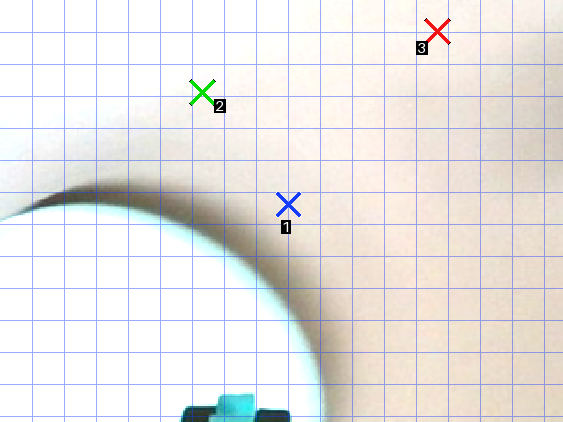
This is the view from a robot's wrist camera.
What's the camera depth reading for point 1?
0.333 metres.
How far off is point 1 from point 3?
0.098 metres.
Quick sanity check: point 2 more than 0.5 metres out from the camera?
No.
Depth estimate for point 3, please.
0.294 metres.
